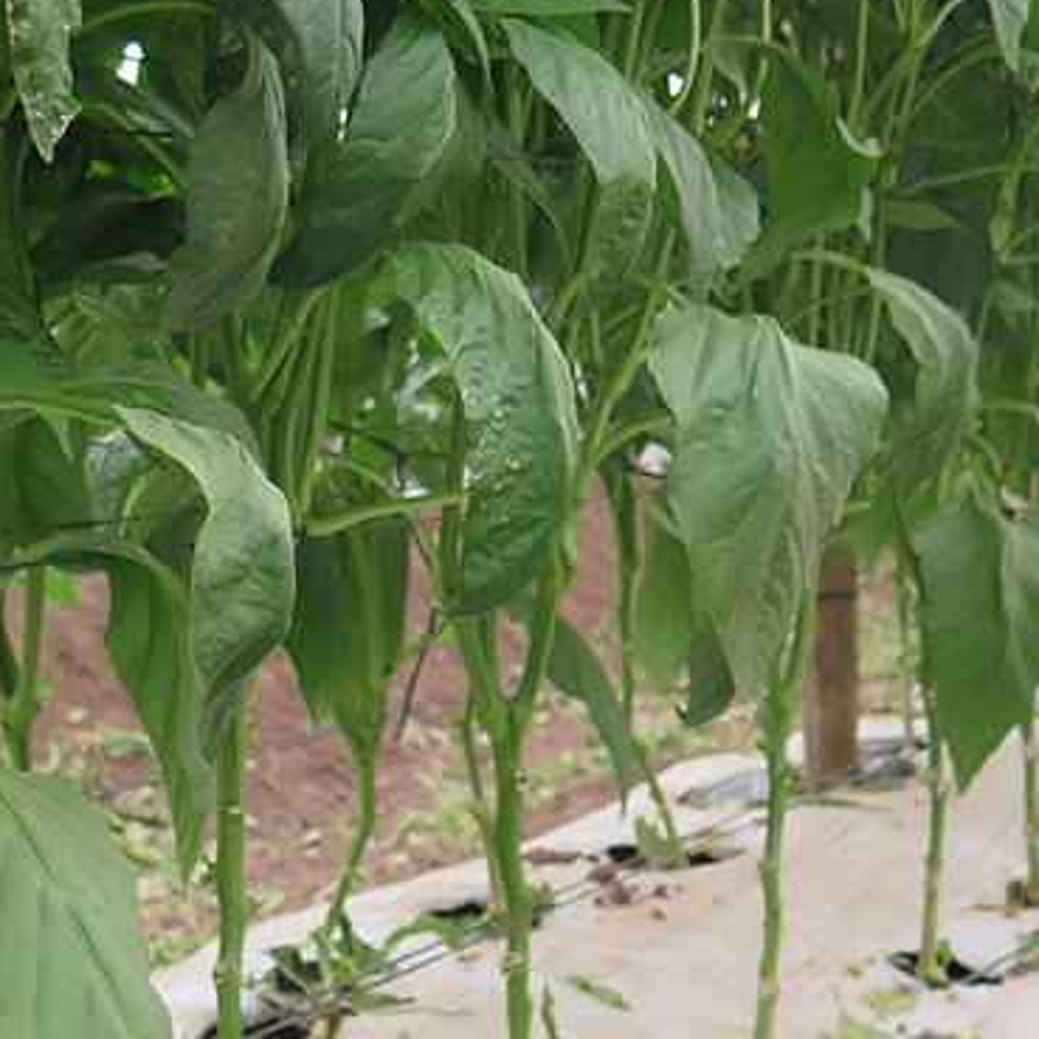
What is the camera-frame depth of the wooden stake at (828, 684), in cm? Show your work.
Edges: (832, 546), (832, 787)
True size across the line of sight ≈ 31.2 cm
Apparent size = 787 - 546 = 241 px
Focal length ≈ 1800 px
Depth = focal length · true size / apparent size = 1800 · 31.2 / 241 = 233.0 cm
